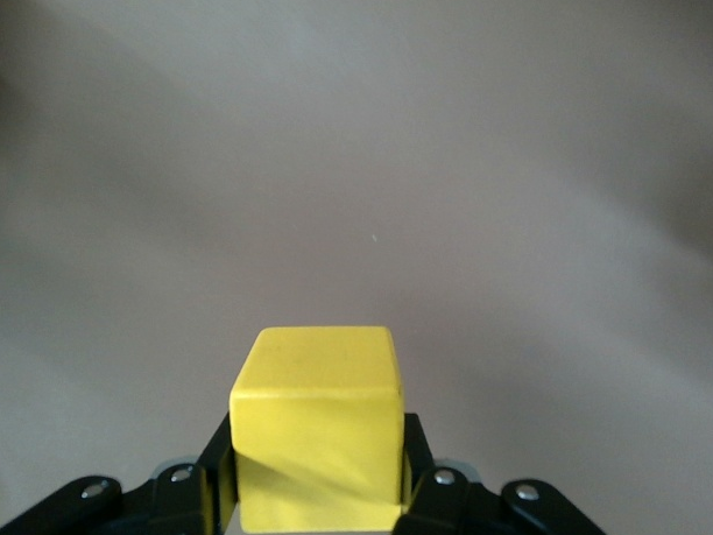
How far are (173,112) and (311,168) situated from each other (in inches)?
5.68

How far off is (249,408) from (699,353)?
0.469 metres

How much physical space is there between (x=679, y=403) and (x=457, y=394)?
217 mm

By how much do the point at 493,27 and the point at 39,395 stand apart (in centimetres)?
62.0

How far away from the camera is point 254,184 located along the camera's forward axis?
0.438 metres

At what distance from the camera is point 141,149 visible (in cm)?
44.3

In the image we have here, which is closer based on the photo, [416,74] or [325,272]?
[416,74]

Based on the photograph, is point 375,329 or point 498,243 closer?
point 375,329

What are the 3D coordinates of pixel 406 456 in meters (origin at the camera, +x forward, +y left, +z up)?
(0.133, -0.015, -0.056)

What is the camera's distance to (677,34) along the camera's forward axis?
0.372 metres

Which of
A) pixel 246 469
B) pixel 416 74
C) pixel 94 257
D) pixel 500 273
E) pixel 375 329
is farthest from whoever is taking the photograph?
pixel 94 257

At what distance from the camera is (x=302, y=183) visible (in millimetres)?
433

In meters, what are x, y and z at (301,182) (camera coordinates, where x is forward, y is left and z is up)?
(0.433, 0.053, 0.081)

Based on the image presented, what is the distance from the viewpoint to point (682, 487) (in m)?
0.459

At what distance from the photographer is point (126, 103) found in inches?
17.10

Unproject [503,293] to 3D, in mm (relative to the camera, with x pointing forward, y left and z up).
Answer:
(435, -142, -25)

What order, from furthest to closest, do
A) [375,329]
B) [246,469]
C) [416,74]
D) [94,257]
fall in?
[94,257] → [416,74] → [375,329] → [246,469]

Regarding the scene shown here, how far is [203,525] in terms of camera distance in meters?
0.090

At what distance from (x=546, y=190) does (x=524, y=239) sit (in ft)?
0.158

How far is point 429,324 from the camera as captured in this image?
0.450m

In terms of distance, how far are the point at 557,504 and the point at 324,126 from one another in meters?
0.376

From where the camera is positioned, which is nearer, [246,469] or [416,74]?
[246,469]

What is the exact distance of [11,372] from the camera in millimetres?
518
